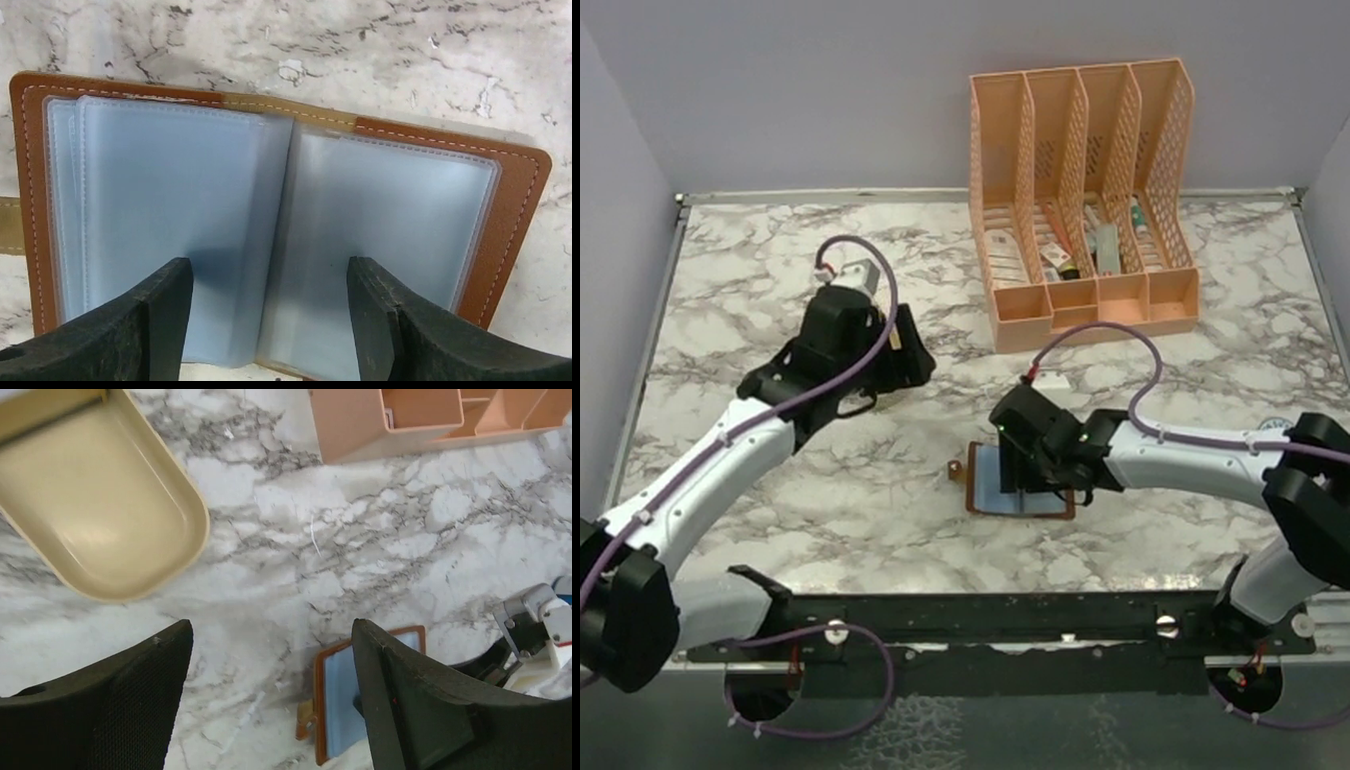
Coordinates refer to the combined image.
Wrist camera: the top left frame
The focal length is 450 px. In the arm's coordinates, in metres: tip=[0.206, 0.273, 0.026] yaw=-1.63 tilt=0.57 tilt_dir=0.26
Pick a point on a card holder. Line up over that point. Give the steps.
Card holder: pixel (264, 197)
Spot straight below the gripper: (270, 266)
Error right in the picture ≈ 0.000 m
Error up in the picture ≈ 0.025 m
Picture right, in the arm's axes = (cos(yaw), sin(yaw)) = (cos(-1.63), sin(-1.63)) = (-0.059, -0.998)
Picture up, in the arm's axes = (-sin(yaw), cos(yaw)) = (0.998, -0.059)
Move = error right × picture right + error up × picture up = 0.000 × (-0.059, -0.998) + 0.025 × (0.998, -0.059) = (0.025, -0.001) m
Target = tip + move = (0.206, 0.273) + (0.025, -0.001) = (0.231, 0.272) m
Distance to move = √(0.025² + (-0.001)²) = 0.025 m
Lined up before the move (within 0.02 m)? 0.025 ≥ 0.02, so no
